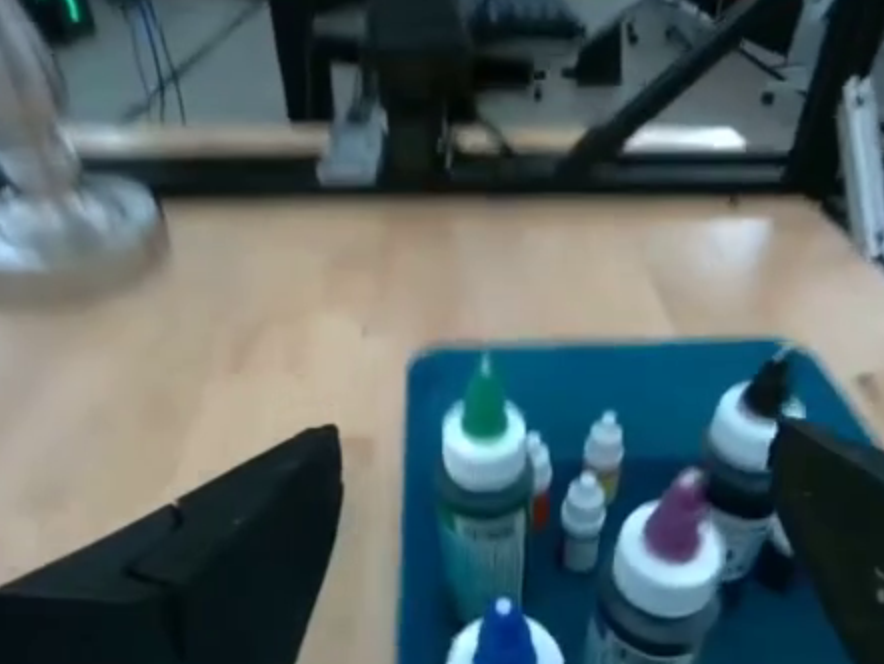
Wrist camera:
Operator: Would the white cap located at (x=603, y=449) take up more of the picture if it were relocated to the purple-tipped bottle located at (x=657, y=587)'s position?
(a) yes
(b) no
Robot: (a)
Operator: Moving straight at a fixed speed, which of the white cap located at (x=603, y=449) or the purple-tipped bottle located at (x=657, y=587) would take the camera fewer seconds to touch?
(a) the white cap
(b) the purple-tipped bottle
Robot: (b)
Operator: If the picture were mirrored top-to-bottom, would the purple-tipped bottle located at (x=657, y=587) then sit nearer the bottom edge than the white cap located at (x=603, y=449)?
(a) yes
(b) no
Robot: (b)
